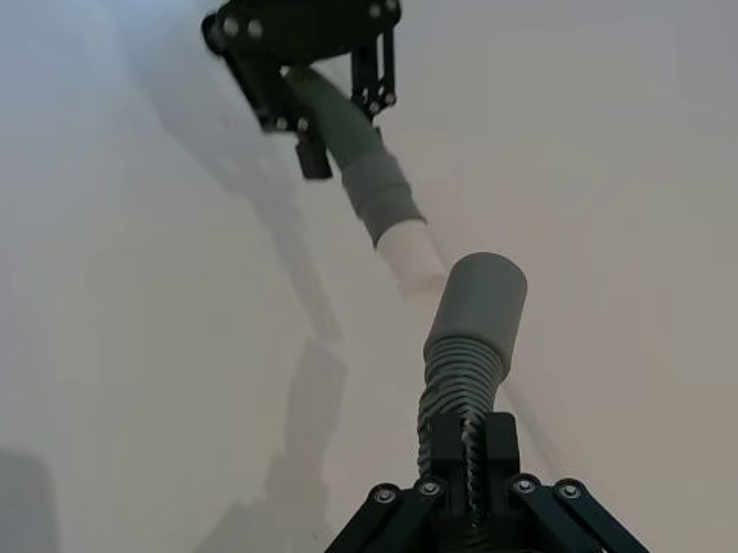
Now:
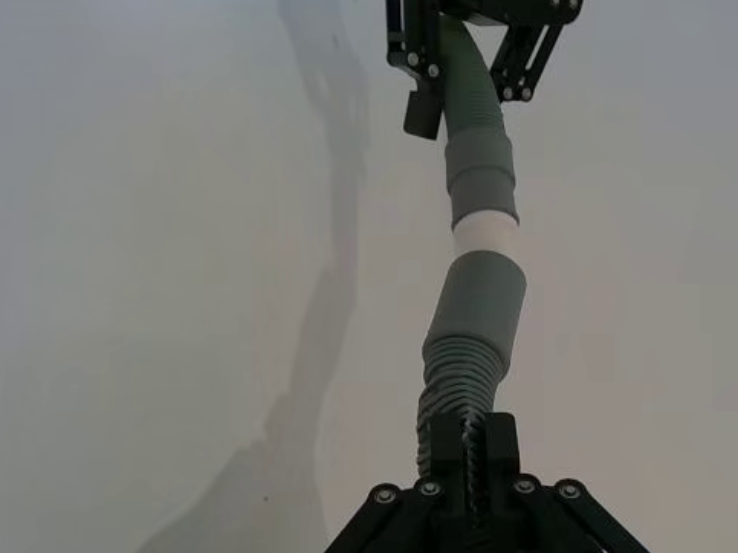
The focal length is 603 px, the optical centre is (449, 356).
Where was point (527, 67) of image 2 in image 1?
[380, 77]
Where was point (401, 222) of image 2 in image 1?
[341, 252]
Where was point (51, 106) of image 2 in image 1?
[8, 316]
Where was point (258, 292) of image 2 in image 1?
[239, 377]
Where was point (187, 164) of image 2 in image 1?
[133, 303]
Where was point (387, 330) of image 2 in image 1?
[367, 352]
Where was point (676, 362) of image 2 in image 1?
[645, 259]
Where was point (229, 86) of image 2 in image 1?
[140, 219]
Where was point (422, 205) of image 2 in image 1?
[356, 226]
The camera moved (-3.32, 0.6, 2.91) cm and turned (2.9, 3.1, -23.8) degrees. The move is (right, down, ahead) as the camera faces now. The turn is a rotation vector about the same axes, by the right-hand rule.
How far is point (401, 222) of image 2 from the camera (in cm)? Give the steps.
Match in image 1: (341, 252)
Lens distortion: small
Corrected for the turn = (341, 252) rotated by (-2.9, -3.1, 23.8) degrees = (354, 240)
Disparity in x = 354 − 401 = -47 px
Pixels from centre = 354 − 449 = -95 px
Depth = (focal length × move right − pixels from centre × move ahead) ÷ disparity = (603 × (-3.32) − (-95) × 2.91) ÷ (-47) = (-2001.96 − (-276.45)) ÷ (-47) = -1725.51 ÷ (-47) = 36.7 cm
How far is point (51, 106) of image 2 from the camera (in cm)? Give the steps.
Match in image 1: (8, 316)
Lens distortion: small
Corrected for the turn = (8, 316) rotated by (-2.9, -3.1, 23.8) degrees = (11, 158)
Disparity in y = 158 − 106 = 52 px
Pixels from centre = 158 − 356 = -198 px
Depth = (focal length × move down − pixels from centre × move ahead) ÷ disparity = (603 × 0.6 − (-198) × 2.91) ÷ 52 = (361.8 − (-576.18)) ÷ 52 = 937.98 ÷ 52 = 18.0 cm
